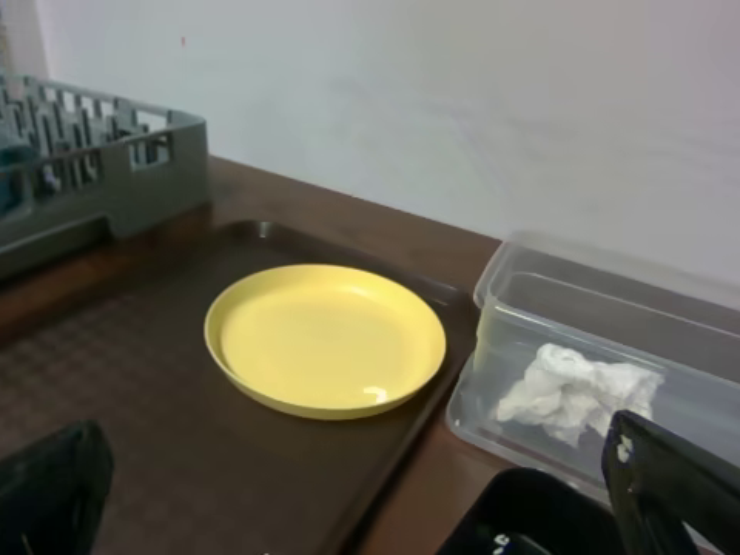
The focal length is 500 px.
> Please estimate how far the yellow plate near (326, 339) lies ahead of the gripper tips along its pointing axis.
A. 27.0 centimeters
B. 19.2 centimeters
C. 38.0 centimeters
A
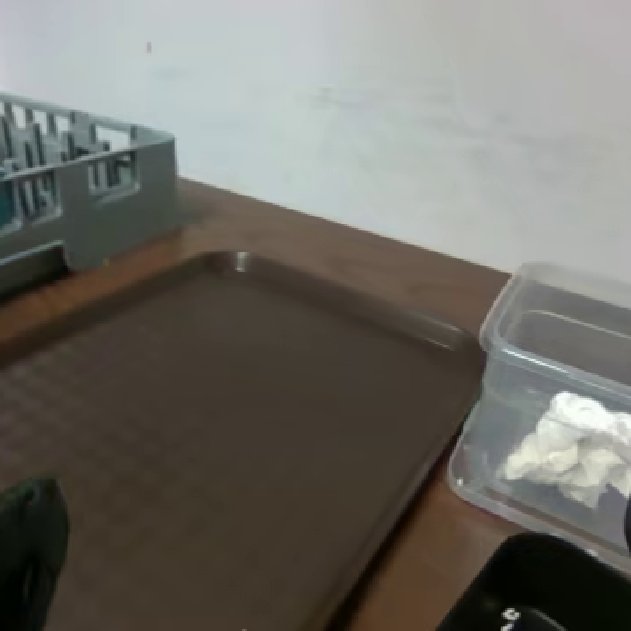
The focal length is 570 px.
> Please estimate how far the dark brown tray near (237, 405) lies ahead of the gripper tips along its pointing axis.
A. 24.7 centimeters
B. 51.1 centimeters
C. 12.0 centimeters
A
